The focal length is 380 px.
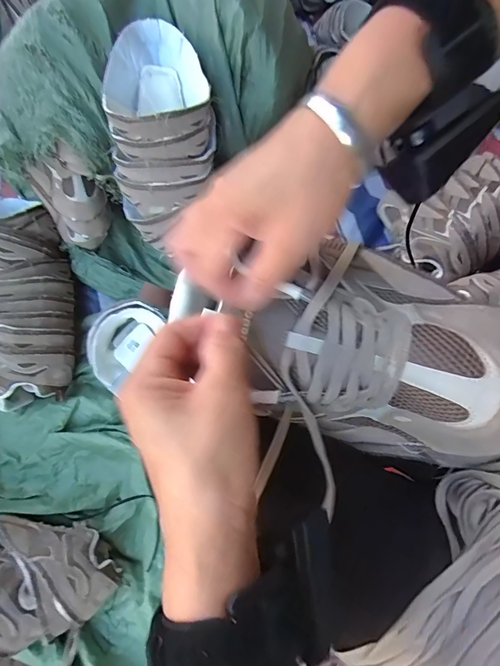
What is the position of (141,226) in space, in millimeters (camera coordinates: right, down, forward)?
(-208, -205, 719)

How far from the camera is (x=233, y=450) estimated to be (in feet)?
0.56

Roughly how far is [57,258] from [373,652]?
834mm

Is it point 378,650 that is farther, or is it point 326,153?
point 378,650

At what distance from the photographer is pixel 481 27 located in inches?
6.48

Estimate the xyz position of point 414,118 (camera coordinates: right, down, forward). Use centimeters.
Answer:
(8.6, -11.1, 19.5)

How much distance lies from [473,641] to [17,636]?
0.62m

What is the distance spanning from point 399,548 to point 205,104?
67.4cm

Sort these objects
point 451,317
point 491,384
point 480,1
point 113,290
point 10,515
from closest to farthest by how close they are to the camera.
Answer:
point 480,1 < point 491,384 < point 451,317 < point 10,515 < point 113,290

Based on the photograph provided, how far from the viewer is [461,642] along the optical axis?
8.97 inches

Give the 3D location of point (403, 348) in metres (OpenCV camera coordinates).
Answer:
(0.098, 0.010, 0.241)

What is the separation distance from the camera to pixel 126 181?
67.4cm

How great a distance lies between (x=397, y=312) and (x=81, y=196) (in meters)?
0.69

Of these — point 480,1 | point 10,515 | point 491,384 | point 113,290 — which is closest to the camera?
point 480,1

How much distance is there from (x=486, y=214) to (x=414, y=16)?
0.67m

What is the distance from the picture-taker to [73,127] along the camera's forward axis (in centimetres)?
65.8

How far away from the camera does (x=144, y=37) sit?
2.267ft

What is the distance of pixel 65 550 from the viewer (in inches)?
23.30

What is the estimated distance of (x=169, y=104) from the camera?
669 millimetres

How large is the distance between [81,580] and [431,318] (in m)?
0.63

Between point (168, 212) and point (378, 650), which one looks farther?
point (168, 212)

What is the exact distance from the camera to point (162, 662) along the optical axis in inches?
5.71

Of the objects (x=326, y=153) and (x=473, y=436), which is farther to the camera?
(x=473, y=436)
